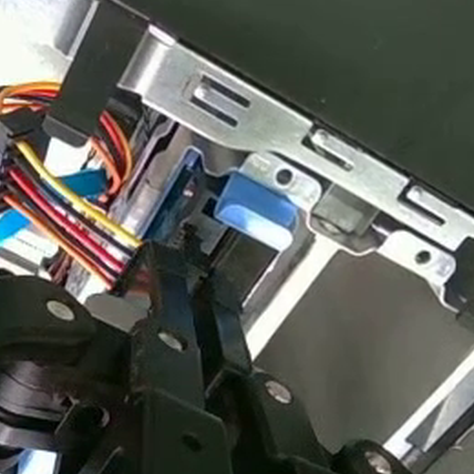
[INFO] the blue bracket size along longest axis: 17mm.
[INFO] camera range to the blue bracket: 149mm.
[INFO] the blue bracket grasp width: 10mm.
